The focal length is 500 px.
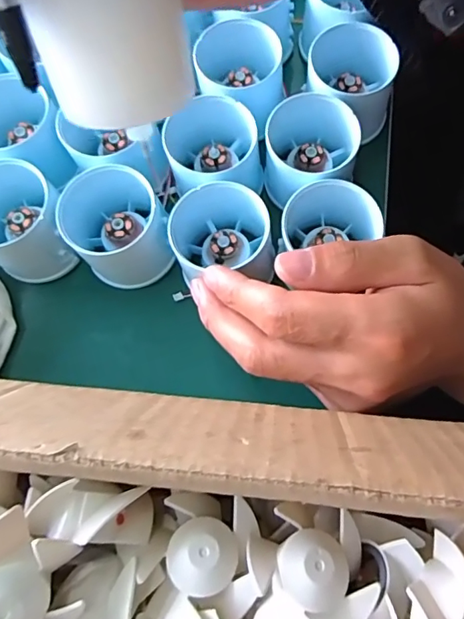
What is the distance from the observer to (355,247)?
21.5 cm

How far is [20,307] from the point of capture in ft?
1.000

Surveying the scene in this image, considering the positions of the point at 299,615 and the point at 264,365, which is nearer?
the point at 299,615

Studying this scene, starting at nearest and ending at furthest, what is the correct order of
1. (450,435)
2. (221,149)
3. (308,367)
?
(450,435), (308,367), (221,149)

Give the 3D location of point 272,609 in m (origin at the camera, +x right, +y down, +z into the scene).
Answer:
(0.014, 0.098, 0.173)

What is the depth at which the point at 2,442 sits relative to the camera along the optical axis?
164 mm

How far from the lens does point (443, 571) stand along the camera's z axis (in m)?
0.167

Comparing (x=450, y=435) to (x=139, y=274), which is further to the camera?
(x=139, y=274)

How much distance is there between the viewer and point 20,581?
0.159 m

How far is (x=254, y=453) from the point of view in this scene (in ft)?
0.533

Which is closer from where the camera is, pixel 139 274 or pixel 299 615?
pixel 299 615

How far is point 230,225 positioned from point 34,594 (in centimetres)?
19.8

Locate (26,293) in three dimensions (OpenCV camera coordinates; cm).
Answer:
(-12.0, -1.1, 30.7)

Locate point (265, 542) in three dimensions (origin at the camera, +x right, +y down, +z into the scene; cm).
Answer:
(1.3, 8.4, 18.9)

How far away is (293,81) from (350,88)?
0.071m

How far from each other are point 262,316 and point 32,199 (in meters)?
0.183

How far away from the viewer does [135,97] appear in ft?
0.584

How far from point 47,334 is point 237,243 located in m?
0.122

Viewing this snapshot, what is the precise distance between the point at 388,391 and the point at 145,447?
10.8 centimetres

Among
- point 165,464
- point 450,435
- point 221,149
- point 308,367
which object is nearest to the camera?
point 165,464

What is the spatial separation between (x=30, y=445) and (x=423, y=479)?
120 millimetres

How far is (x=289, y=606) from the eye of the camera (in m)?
0.171

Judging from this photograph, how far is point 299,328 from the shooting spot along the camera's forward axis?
8.22 inches
